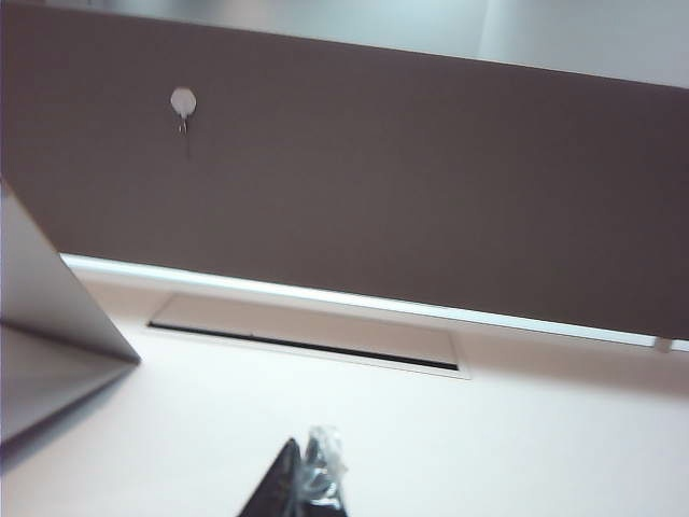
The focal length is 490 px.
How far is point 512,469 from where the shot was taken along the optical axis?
0.434m

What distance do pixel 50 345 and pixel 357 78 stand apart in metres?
0.446

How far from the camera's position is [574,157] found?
1.972 ft

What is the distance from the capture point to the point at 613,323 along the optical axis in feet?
2.237

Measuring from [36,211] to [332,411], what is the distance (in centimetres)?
49.7

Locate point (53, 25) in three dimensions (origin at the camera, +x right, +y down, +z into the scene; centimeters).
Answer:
(-35.2, -27.4, 57.8)

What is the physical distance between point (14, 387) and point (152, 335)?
0.481 feet

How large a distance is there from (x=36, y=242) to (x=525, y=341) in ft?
1.888

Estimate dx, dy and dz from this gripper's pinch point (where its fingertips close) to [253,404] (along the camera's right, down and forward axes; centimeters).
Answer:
(-8.4, 10.4, 37.3)

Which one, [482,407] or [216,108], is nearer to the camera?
[482,407]

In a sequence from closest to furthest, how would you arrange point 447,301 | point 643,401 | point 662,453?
point 662,453, point 643,401, point 447,301

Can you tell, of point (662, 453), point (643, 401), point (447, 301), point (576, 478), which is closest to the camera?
point (576, 478)

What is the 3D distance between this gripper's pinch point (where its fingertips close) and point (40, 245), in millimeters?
339

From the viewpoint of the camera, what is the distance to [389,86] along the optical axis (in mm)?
582

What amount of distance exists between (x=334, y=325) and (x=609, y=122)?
41.6 centimetres

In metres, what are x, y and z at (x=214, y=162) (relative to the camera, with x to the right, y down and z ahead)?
(-0.174, -0.121, 0.627)

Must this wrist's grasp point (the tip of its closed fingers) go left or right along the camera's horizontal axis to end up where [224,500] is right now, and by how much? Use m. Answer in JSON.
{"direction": "left", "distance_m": 0.084}

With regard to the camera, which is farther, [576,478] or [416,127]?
[416,127]

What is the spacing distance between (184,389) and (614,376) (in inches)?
19.99

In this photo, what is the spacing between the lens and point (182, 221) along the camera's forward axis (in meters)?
0.658

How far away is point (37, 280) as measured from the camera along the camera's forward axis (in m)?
0.405

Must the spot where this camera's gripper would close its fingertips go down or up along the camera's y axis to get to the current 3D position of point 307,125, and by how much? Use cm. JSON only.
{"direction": "up", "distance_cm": 19.9}

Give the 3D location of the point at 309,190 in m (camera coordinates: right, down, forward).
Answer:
(-0.053, -0.087, 0.633)

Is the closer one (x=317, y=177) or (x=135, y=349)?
(x=135, y=349)

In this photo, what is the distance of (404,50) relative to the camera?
0.568 metres

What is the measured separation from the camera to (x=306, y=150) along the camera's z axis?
2.018ft

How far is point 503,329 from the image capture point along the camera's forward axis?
694 millimetres
